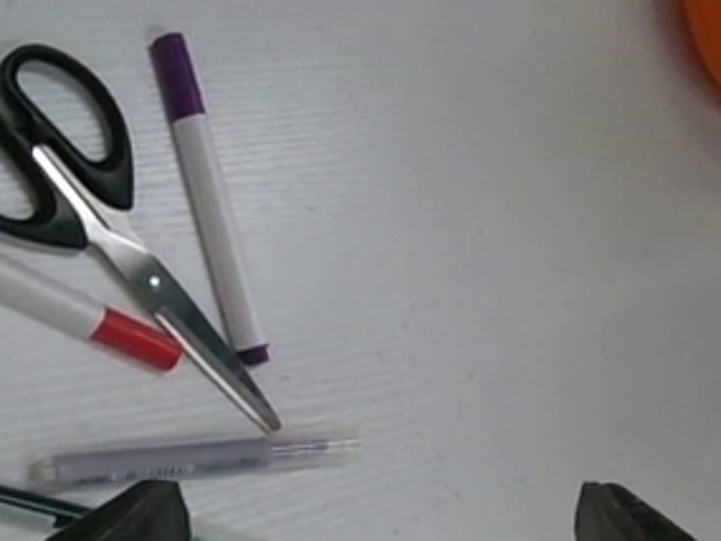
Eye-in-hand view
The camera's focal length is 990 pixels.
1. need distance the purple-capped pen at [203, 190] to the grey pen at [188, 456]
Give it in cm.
around 9.6 cm
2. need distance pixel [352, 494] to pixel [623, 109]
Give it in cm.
around 23.5 cm
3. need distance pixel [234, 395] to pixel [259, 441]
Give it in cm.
around 1.9 cm
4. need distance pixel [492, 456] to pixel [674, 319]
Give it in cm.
around 13.2 cm
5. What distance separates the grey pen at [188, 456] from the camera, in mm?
around 349 mm
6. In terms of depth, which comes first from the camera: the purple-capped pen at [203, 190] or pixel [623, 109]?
the purple-capped pen at [203, 190]
